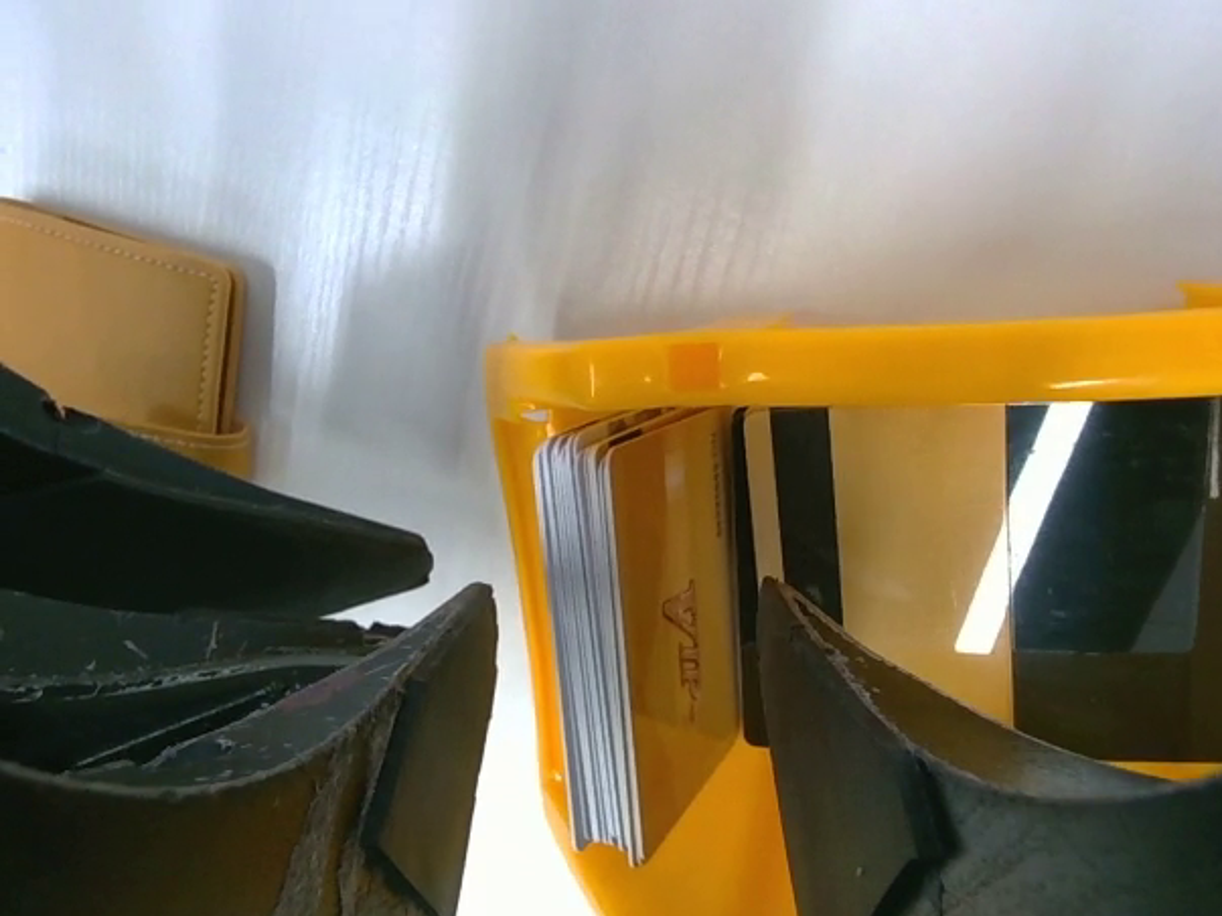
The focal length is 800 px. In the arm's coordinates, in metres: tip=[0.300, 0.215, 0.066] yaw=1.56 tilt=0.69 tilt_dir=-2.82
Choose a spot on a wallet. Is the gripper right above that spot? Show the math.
Wallet: pixel (124, 323)
Spot straight below the gripper: (628, 600)
Offset right in the picture ≈ -0.148 m
Offset up in the picture ≈ 0.048 m
Picture right, in the arm's axes = (cos(yaw), sin(yaw)) = (cos(1.56), sin(1.56)) = (0.011, 1.000)
Picture up, in the arm's axes = (-sin(yaw), cos(yaw)) = (-1.000, 0.011)
Move = offset right × picture right + offset up × picture up = -0.148 × (0.011, 1.000) + 0.048 × (-1.000, 0.011) = (-0.050, -0.147) m
New position = tip + move = (0.300, 0.215) + (-0.050, -0.147) = (0.250, 0.068) m
Distance to move = √((-0.050)² + (-0.147)²) = 0.155 m
Lined up (within 0.02 m)? 0.155 ≥ 0.02, so no
